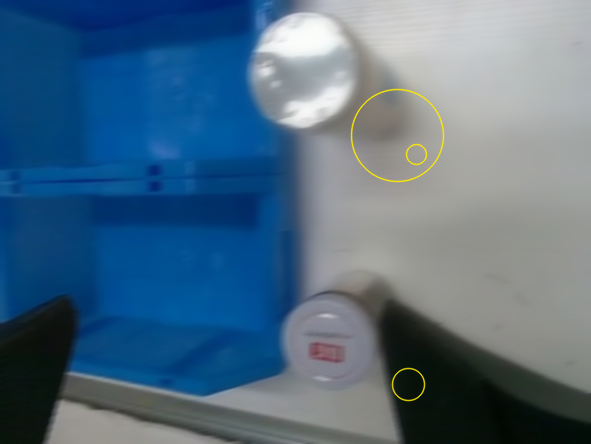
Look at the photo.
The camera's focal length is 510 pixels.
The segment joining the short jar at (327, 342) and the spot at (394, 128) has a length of seven inches.
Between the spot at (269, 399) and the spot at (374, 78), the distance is twelve inches.
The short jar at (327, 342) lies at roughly thirteen inches from the camera.
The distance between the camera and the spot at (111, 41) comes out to nineteen inches.
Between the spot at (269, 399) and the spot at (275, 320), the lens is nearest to the spot at (275, 320).
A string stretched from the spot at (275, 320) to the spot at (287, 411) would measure five inches.
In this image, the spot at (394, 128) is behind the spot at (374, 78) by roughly four inches.
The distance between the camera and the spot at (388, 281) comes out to sixteen inches.
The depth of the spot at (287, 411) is eighteen inches.
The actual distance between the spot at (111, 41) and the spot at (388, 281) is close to thirteen inches.
